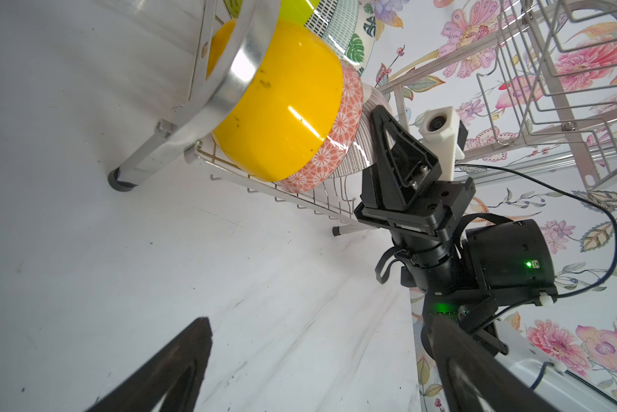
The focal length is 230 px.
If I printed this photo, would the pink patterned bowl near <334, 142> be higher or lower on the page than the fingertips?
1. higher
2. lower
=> 1
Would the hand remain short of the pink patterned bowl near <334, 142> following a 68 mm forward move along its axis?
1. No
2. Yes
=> 2
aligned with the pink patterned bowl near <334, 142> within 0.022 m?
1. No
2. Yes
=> 1
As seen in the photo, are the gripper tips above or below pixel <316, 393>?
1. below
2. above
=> 2
